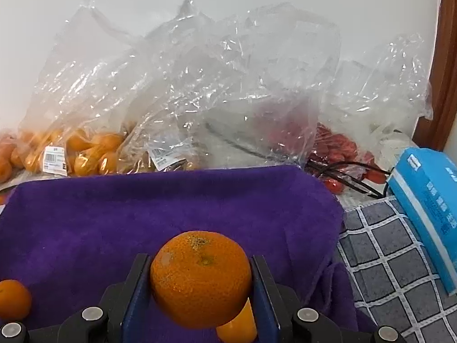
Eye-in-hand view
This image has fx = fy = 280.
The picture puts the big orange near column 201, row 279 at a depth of 9.5 cm.
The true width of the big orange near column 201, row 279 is 3.8 cm.
